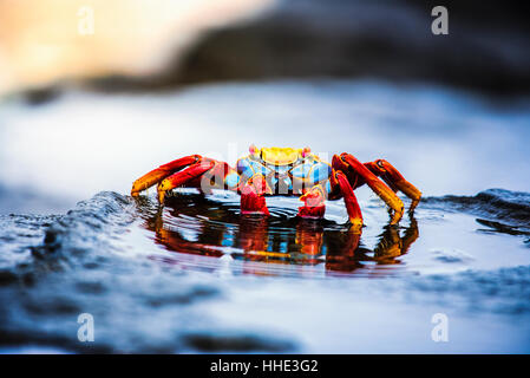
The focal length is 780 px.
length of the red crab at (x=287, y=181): 190 mm
